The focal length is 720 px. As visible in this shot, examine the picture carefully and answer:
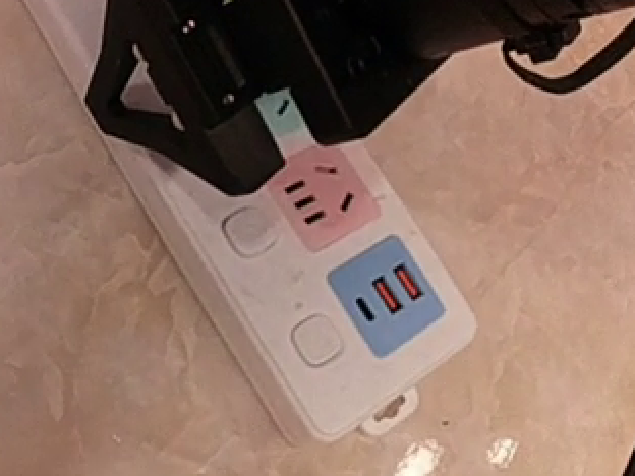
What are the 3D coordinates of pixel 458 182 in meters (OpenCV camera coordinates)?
(0.063, -0.025, 0.315)

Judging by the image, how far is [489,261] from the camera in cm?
30.6

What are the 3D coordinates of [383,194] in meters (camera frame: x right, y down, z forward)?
(0.025, -0.016, 0.267)

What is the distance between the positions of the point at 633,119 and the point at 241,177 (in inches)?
11.17

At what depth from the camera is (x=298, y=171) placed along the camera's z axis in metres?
0.256

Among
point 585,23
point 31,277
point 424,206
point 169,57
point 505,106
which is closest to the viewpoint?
point 169,57

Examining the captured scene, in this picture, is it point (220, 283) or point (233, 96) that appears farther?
point (220, 283)

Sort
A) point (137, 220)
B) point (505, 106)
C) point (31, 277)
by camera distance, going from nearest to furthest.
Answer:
point (31, 277)
point (137, 220)
point (505, 106)

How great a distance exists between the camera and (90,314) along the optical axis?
236mm

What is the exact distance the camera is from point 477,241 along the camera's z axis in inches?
12.07

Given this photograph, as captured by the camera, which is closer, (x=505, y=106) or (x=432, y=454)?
(x=432, y=454)

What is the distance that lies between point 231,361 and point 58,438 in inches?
2.60

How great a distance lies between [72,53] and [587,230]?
0.246 meters

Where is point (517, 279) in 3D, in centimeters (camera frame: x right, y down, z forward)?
(8.8, 1.8, 30.8)

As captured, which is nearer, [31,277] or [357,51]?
[357,51]

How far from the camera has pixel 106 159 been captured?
258mm

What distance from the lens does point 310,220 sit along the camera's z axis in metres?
0.253

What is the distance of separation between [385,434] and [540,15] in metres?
0.162

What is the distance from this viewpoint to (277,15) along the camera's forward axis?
167 millimetres

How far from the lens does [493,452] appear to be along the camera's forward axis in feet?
0.897

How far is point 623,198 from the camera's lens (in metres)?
0.354

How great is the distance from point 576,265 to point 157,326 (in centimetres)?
19.6
